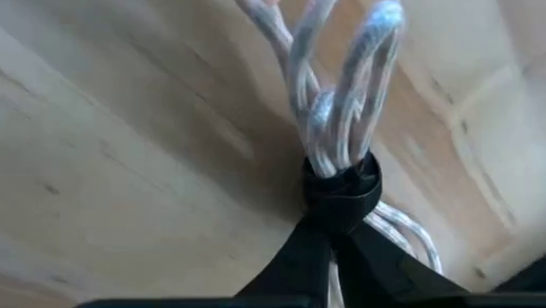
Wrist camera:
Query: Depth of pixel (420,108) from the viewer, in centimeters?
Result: 9.7 centimeters
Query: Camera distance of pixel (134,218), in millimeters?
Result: 98 millimeters
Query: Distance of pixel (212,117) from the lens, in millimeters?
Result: 88 millimeters
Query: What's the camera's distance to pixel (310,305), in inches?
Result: 1.4 inches
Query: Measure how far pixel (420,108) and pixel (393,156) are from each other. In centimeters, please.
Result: 1.7 centimeters
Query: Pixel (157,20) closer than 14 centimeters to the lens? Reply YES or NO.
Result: YES
